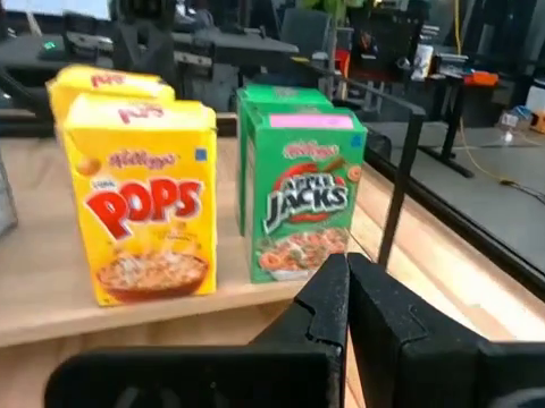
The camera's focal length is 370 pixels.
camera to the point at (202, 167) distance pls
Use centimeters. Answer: ~21.5 centimeters
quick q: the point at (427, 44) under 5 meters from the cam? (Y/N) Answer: Y
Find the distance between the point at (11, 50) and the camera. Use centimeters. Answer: ~104.0 centimeters
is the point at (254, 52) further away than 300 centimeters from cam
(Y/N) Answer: N
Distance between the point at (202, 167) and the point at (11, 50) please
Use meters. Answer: ~1.108 meters
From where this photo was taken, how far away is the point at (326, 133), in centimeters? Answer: ~23.1 centimeters
